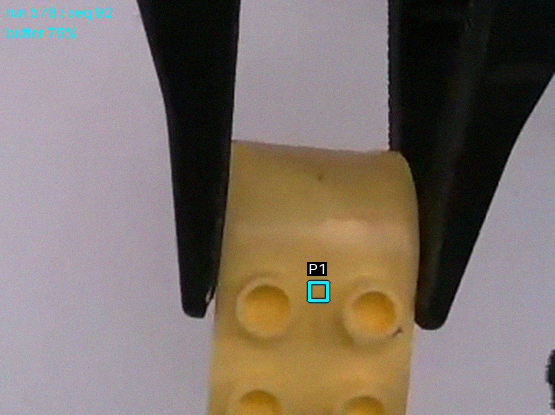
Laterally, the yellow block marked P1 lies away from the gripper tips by 0.8 centimetres right.
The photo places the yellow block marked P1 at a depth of 9.4 centimetres.
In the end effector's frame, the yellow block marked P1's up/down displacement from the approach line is 1.0 centimetres up.
